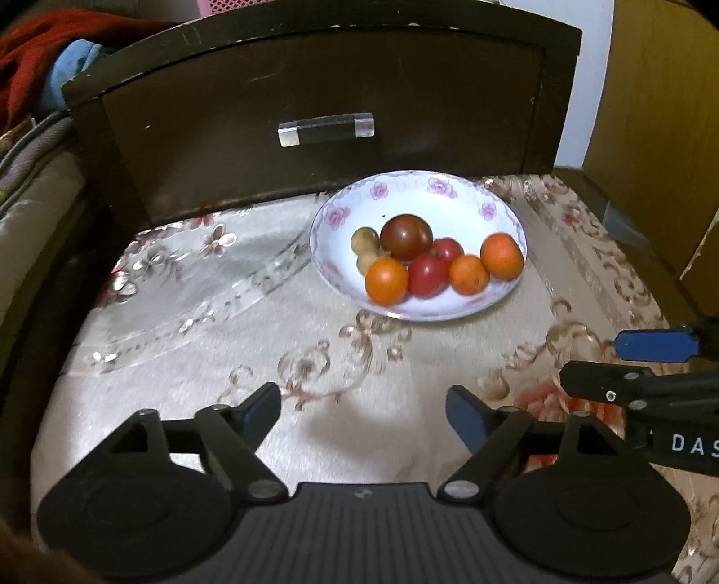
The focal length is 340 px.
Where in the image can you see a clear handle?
[326, 129]

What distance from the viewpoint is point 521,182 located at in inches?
13.49

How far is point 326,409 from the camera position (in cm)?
21.6

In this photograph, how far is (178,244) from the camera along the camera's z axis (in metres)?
0.319

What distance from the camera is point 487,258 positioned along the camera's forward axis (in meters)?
0.223

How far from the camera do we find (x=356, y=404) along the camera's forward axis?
8.54 inches

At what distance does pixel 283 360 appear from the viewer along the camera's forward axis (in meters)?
0.239

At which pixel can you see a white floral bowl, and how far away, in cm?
[450,193], 31.2 cm

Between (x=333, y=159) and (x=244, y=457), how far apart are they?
313 millimetres

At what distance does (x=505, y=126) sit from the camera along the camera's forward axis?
11.82 inches

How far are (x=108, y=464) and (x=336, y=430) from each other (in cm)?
16.2

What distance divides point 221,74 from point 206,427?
0.299 meters

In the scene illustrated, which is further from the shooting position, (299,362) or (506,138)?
(506,138)

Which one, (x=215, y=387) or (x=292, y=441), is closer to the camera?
(x=292, y=441)

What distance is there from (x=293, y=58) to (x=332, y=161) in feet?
0.389

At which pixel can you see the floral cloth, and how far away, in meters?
(202, 314), 0.267 meters

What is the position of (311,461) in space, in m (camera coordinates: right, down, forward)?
(-0.032, 0.094, 0.194)

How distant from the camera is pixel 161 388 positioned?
223mm

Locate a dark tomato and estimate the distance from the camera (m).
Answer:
[407, 230], 0.253 m

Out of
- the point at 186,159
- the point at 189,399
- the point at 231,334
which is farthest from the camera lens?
the point at 186,159

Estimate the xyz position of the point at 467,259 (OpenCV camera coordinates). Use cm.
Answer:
(7.7, -3.8, 23.6)
